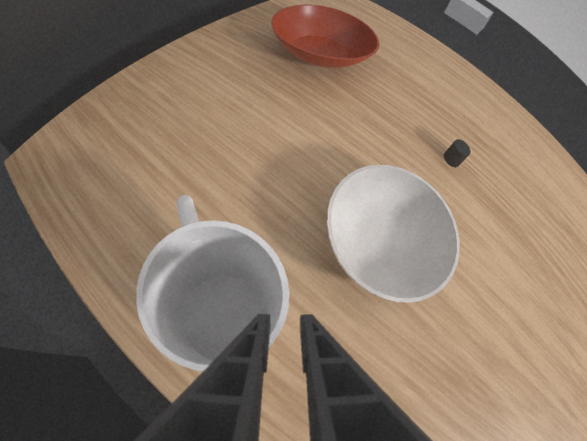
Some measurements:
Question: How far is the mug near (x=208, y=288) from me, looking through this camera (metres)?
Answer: Around 0.224 m.

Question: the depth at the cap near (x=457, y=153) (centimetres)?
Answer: About 30.4 cm from the camera.

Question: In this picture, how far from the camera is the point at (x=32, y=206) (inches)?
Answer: It's 9.0 in away.

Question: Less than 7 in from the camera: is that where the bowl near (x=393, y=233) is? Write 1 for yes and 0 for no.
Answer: 0

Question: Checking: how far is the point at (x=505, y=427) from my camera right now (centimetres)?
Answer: It's roughly 20.4 cm from the lens.

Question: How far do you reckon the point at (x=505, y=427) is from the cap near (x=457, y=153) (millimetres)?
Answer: Approximately 290 mm.

